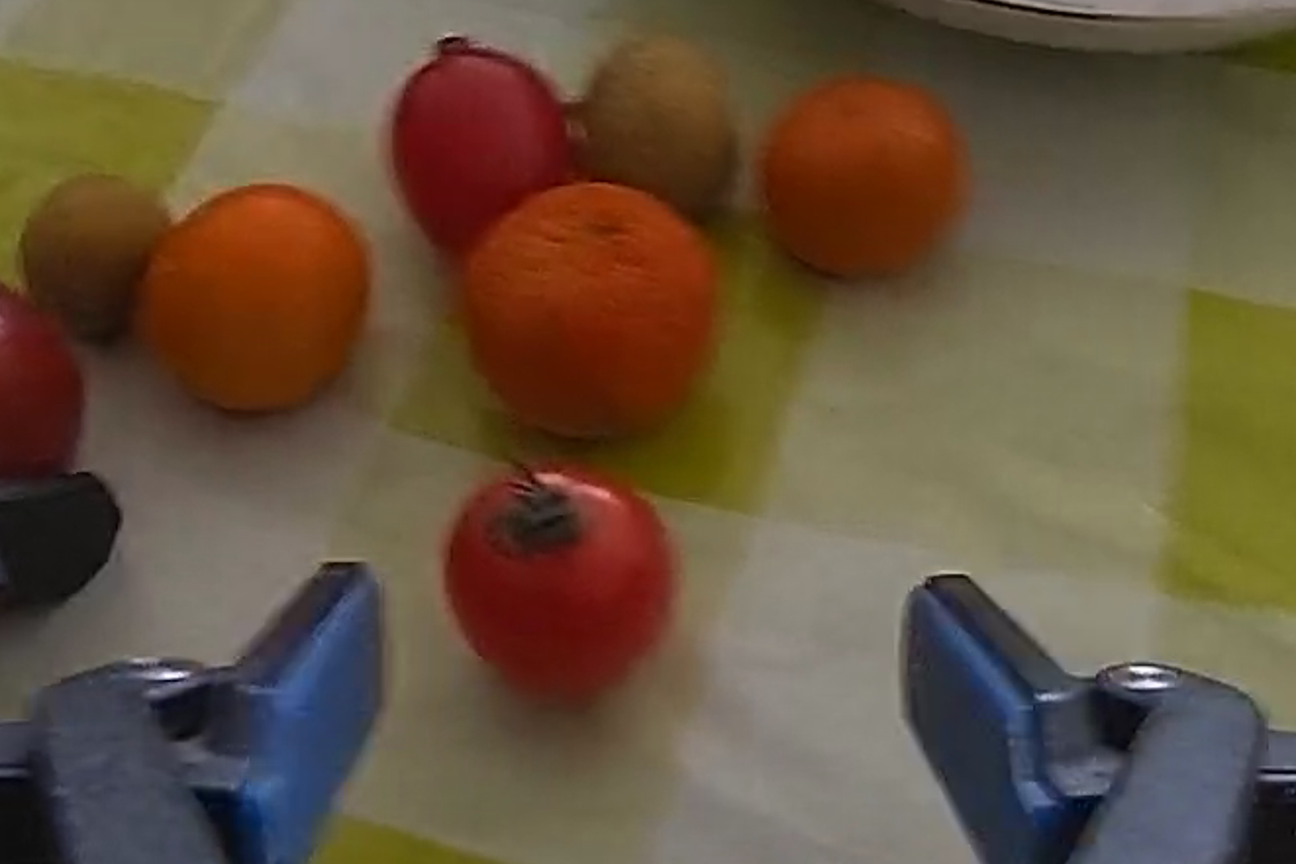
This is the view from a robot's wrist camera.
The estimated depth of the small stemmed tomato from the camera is sixteen centimetres.
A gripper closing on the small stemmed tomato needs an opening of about three centimetres.
